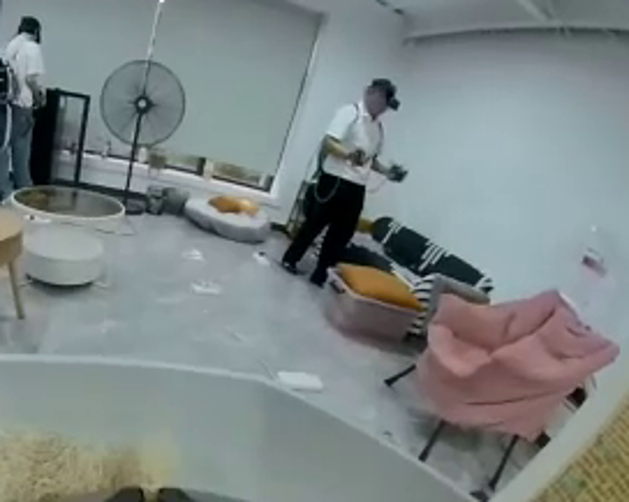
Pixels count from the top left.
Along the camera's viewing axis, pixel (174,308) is 187 cm out.
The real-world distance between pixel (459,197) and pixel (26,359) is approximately 383 cm.
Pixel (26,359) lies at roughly 9 cm from the camera.
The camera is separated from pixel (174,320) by 175 cm.
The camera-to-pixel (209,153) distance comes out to 400 cm.
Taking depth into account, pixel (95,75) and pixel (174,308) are 291 cm apart.
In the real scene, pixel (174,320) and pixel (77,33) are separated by 331 cm, point to point.
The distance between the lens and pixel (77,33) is 287 cm.
